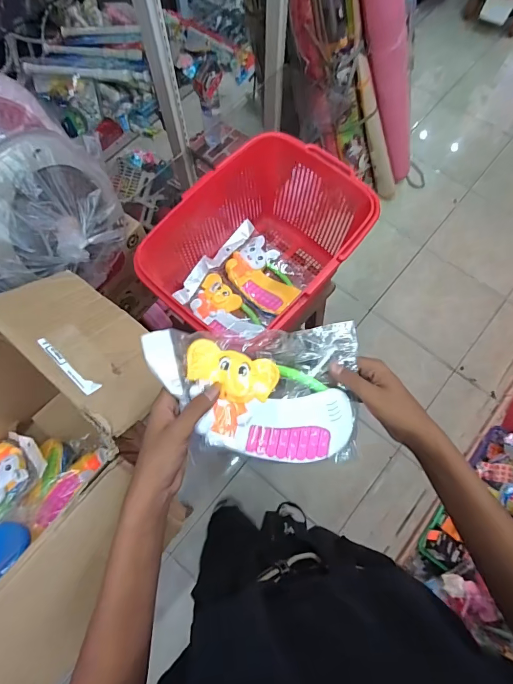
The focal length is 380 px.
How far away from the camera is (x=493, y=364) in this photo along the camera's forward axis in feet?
4.78

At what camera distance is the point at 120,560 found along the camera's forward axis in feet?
1.11

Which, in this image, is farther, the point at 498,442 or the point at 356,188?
the point at 498,442

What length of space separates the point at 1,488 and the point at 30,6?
189.3 cm

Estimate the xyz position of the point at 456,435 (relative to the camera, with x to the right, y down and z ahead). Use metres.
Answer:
(0.718, 0.338, 1.365)

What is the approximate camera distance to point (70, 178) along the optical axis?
1.976 ft

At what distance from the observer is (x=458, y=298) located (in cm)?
153.9

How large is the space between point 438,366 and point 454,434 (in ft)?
0.84

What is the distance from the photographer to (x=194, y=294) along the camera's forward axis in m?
0.81

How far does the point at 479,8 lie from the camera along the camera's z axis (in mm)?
1928

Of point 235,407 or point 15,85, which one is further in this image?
point 15,85

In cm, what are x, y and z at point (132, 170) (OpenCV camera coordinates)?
(-44.4, -61.0, 134.0)

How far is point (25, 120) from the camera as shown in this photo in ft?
2.15

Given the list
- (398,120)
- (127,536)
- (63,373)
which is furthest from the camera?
(398,120)

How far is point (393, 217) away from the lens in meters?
1.66

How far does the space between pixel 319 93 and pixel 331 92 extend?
0.06m

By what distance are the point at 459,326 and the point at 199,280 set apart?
1.17 meters

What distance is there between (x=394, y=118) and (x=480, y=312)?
0.82 metres

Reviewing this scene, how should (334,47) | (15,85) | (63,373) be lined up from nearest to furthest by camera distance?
1. (63,373)
2. (15,85)
3. (334,47)

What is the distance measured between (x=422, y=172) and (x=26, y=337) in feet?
5.86

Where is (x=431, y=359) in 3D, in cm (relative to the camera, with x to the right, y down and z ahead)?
(67.2, 6.8, 146.4)

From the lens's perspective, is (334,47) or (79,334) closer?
(79,334)

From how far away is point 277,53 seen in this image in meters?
1.26
